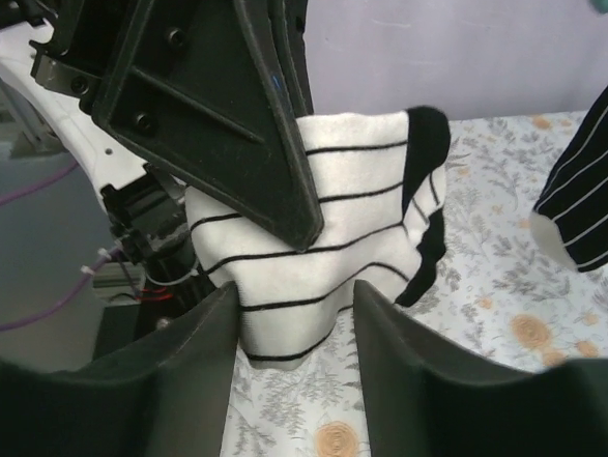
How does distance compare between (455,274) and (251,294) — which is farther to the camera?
(455,274)

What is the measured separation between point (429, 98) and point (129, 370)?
696 mm

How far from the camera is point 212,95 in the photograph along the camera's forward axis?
0.429 feet

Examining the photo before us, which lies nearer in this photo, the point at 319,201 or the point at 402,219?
the point at 319,201

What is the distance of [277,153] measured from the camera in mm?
126

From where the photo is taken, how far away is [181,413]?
7.5 centimetres

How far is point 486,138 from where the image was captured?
25.27 inches

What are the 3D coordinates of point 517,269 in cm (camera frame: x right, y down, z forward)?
(25.2, 4.9, 48.0)

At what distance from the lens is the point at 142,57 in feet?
0.42

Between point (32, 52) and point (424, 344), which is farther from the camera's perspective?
point (32, 52)

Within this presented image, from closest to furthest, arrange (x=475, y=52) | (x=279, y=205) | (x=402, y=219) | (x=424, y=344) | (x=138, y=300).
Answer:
(x=424, y=344), (x=279, y=205), (x=402, y=219), (x=138, y=300), (x=475, y=52)

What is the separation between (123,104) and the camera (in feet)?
0.43

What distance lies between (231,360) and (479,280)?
415mm

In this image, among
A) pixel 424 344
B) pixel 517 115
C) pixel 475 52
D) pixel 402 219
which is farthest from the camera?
pixel 517 115

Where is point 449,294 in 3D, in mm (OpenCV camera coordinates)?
(165, 75, 461)

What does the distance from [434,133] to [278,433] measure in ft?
1.06

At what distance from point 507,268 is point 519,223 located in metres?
0.08

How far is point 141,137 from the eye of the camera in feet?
0.45

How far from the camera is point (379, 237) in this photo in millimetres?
143

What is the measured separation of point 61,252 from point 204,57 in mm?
487

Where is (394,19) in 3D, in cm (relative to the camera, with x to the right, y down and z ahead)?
(12.9, -29.9, 58.5)

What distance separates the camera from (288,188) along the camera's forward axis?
0.13 m

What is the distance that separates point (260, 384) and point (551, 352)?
0.30 meters
